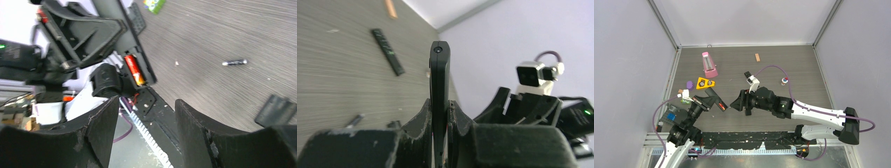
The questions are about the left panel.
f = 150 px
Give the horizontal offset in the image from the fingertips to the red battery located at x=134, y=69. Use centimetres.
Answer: 1.7 centimetres left.
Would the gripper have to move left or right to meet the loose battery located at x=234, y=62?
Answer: Right.
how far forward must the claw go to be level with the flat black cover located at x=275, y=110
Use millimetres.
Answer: ~45 millimetres.
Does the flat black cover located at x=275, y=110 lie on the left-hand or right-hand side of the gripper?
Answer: Right.
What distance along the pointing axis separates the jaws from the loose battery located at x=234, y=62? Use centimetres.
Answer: ~14.0 centimetres.
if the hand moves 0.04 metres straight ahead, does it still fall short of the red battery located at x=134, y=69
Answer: Yes.
